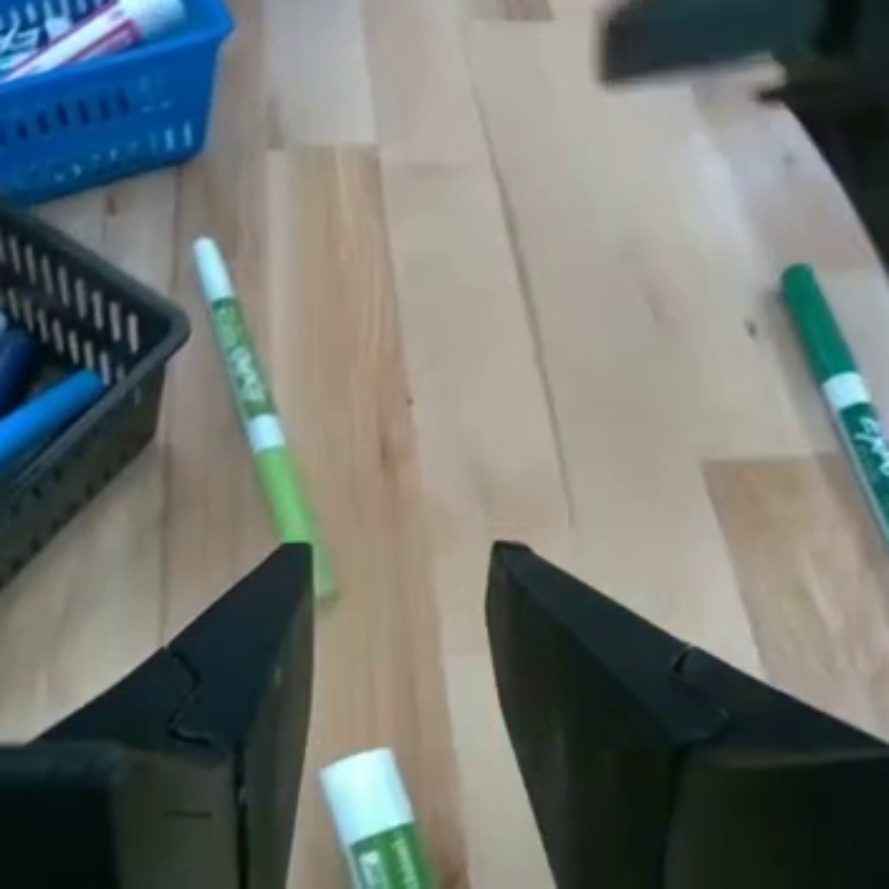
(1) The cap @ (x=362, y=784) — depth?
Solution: 19.1 cm.
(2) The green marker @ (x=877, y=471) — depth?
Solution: 24.3 cm.
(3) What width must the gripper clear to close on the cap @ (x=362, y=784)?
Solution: 1.8 cm.
